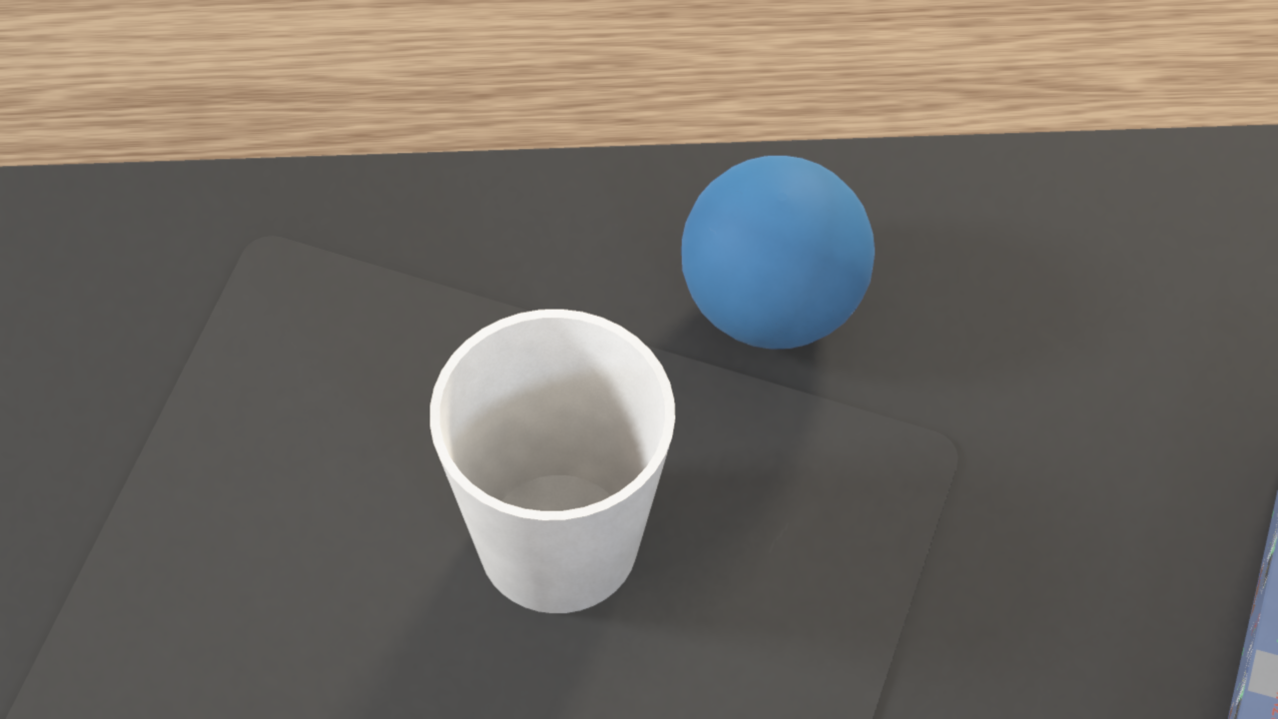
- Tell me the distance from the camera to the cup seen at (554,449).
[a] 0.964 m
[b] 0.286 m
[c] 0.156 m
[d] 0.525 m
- a
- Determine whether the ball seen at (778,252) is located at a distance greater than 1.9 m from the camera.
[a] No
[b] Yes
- a
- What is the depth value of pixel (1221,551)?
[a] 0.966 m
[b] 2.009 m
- a
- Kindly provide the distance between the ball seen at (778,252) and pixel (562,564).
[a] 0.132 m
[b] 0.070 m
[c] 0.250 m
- a
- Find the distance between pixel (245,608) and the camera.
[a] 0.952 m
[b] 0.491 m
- a
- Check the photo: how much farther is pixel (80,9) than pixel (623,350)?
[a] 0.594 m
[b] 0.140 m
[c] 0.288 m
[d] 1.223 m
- d
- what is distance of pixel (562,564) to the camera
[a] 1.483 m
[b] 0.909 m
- b
